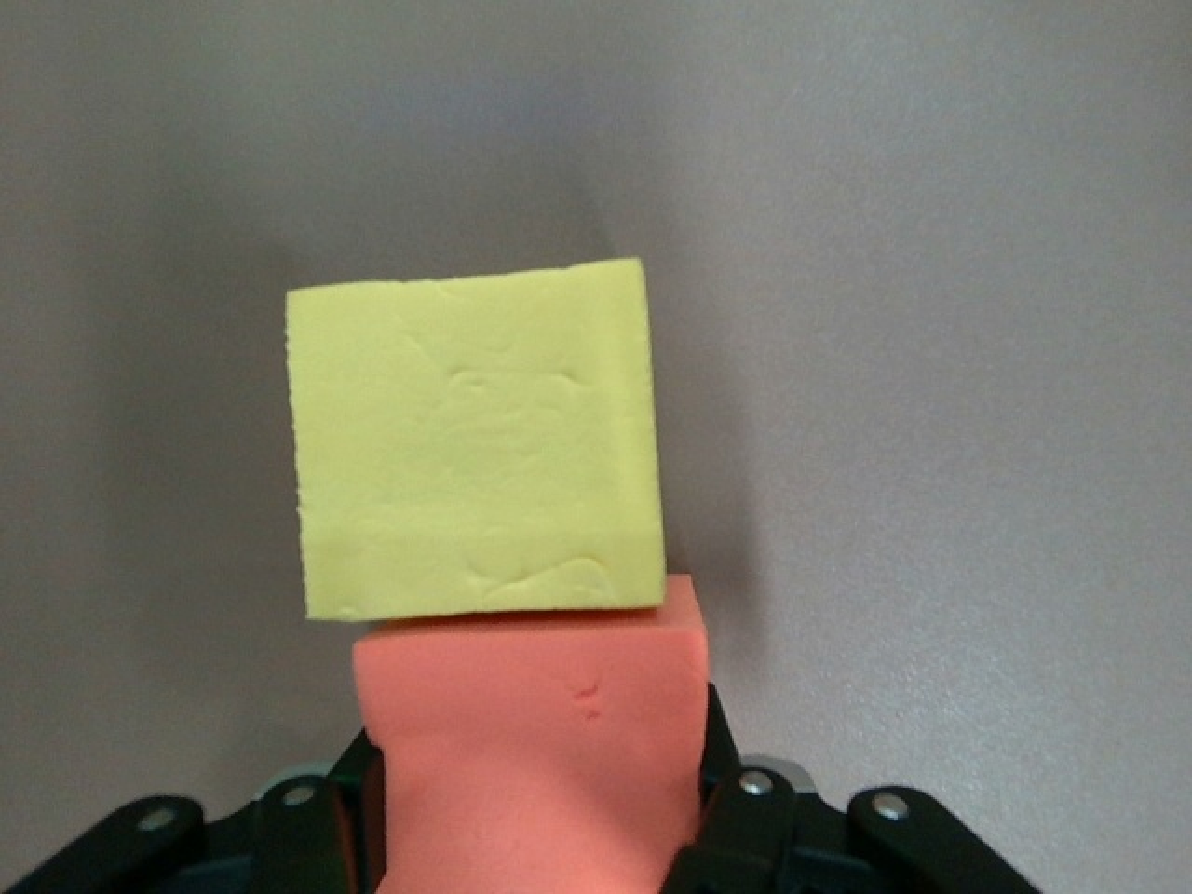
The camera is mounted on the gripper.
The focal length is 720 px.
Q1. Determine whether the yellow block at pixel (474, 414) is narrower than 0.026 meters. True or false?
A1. False.

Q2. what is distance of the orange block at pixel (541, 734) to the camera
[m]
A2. 0.123 meters.

